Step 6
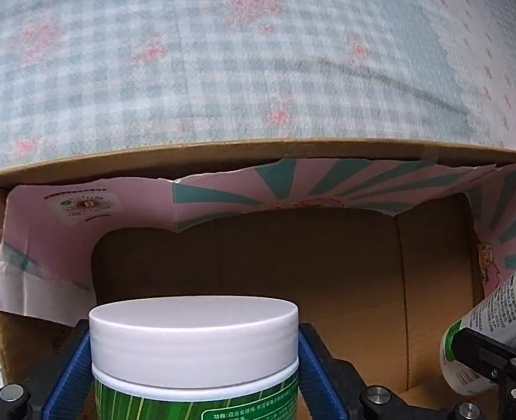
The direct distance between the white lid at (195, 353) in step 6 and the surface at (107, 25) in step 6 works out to 0.238 m.
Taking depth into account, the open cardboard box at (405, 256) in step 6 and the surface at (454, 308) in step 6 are 0.070 m apart.
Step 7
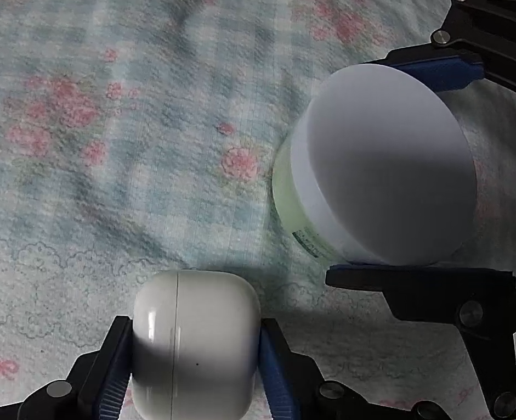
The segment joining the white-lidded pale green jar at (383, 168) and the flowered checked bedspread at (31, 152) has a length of 0.127 m.
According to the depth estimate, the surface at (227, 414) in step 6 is 0.071 m from the camera.
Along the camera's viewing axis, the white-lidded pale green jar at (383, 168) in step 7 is 0.096 m out.
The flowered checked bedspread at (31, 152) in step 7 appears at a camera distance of 0.111 m.
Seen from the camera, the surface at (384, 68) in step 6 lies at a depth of 0.252 m.
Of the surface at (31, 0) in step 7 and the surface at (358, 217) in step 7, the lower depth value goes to the surface at (358, 217) in step 7.
